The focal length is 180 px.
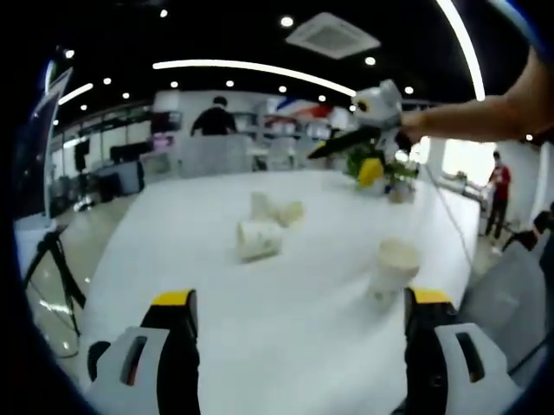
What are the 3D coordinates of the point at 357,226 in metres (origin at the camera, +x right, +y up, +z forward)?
(0.180, -0.040, 0.528)

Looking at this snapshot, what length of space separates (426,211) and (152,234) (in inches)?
41.40

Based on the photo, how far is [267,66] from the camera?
2.835 m

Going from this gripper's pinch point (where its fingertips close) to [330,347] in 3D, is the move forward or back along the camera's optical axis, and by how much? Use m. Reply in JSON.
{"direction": "forward", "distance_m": 0.057}

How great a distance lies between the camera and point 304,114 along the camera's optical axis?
5511 millimetres

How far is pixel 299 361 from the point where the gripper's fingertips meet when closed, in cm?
12.9

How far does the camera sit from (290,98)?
5.079 metres

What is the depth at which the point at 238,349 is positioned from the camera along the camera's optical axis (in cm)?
16.9

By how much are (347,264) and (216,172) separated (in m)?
1.005

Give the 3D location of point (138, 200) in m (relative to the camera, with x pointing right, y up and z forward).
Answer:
(-0.708, 0.056, 0.598)

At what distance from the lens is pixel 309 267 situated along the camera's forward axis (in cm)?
33.8

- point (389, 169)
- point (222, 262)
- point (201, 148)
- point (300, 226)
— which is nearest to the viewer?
point (222, 262)

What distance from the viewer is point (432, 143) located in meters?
4.130

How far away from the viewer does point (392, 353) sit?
16.2 centimetres

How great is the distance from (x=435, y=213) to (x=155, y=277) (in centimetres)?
105.4

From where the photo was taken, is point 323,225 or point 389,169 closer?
point 323,225

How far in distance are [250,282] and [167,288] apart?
5.88 inches

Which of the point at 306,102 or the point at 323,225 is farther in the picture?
the point at 306,102

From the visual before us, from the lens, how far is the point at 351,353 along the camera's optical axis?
6.78 inches

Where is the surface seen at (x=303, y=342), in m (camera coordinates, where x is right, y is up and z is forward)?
(0.009, -0.163, 0.190)

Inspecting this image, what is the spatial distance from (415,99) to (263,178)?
511.2 cm

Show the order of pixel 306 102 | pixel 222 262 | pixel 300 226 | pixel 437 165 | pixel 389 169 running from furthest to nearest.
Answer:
pixel 306 102 > pixel 437 165 > pixel 389 169 > pixel 300 226 > pixel 222 262

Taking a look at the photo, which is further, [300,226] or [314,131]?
[314,131]

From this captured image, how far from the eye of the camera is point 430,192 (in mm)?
1214

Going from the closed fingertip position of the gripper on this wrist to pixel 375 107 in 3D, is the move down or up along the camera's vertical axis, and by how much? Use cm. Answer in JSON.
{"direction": "up", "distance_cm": 21.7}

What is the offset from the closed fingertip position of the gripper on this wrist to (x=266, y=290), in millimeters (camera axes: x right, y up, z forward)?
(-45, -74, 148)

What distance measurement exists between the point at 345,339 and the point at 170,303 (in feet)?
0.699
